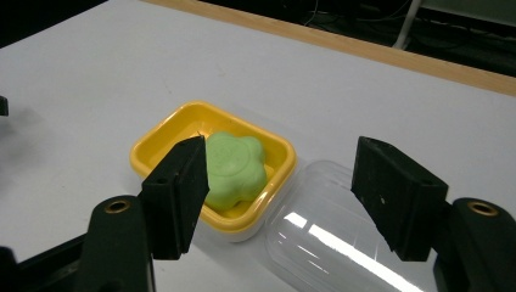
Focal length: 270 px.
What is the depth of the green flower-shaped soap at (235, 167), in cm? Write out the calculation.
True size ≈ 5.2 cm
Endpoints: (235, 204), (236, 138)
Size in pixels = √((236 - 235)² + (204 - 138)²) = 66 px
Distance from the camera = focal length × true size / size in pixels = 270 × 5.2 / 66 = 21.3 cm
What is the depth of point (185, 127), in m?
0.266
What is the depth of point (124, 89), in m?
0.344
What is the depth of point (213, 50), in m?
0.390
